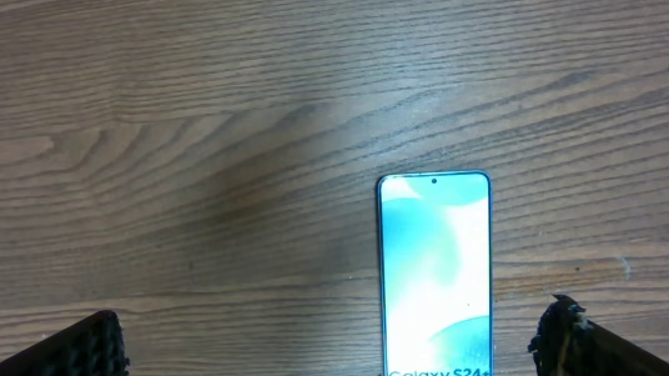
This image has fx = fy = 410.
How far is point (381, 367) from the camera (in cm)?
29.5
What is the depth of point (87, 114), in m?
0.282
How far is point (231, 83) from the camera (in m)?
0.276
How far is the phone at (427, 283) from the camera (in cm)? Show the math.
Real size ≈ 7.4 cm
Edges: (382, 285), (490, 281)
Size in the image = √((490 − 382)² + (285 − 281)²) = 108 px
Distance from the camera = focal length × real size ÷ size in the image = 410 × 7.4 ÷ 108 = 28.1 cm
